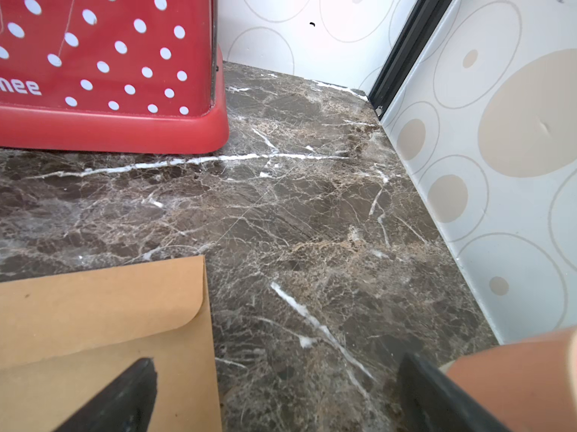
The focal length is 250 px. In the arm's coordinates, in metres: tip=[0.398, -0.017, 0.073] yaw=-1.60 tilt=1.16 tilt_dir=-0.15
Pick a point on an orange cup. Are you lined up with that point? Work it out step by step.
Orange cup: pixel (560, 383)
Spot straight below the gripper: (253, 392)
Gap right in the image: about 0.086 m
Gap up in the image: about -0.006 m, after correcting for the viewing angle (in raw pixels, the point is above the landing spot)
Image right, in the arm's axes = (cos(yaw), sin(yaw)) = (cos(-1.60), sin(-1.60)) = (-0.029, -1.000)
Image up, in the arm's axes = (-sin(yaw), cos(yaw)) = (1.000, -0.029)
Move = gap right * image right + gap up * image up = 0.086 * (-0.029, -1.000) + (-0.006) * (1.000, -0.029) = (-0.008, -0.086) m
Target = tip + move = (0.398, -0.017) + (-0.008, -0.086) = (0.390, -0.103) m
Length of the move = sqrt((-0.008)^2 + (-0.086)^2) = 0.086 m
Lined up (within 0.02 m)? 0.086 >= 0.02, so no
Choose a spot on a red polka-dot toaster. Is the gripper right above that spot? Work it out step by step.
Red polka-dot toaster: pixel (40, 74)
Spot straight below the gripper: (253, 392)
Gap right in the image: about -0.149 m
Gap up in the image: about 0.137 m
Image right, in the arm's axes = (cos(yaw), sin(yaw)) = (cos(-1.60), sin(-1.60)) = (-0.029, -1.000)
Image up, in the arm's axes = (-sin(yaw), cos(yaw)) = (1.000, -0.029)
Move = gap right * image right + gap up * image up = -0.149 * (-0.029, -1.000) + 0.137 * (1.000, -0.029) = (0.141, 0.145) m
Target = tip + move = (0.398, -0.017) + (0.141, 0.145) = (0.539, 0.128) m
Length of the move = sqrt(0.141^2 + 0.145^2) = 0.202 m
Lined up (within 0.02 m)? 0.202 >= 0.02, so no
